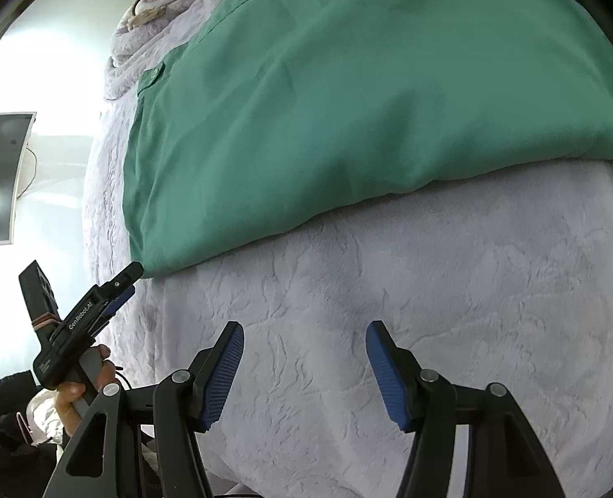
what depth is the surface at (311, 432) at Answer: 16.1 cm
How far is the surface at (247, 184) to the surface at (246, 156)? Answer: 2.3 cm
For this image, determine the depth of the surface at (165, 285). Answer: 24.9 cm
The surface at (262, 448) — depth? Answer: 18.8 cm
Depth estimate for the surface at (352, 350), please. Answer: 15.2 cm
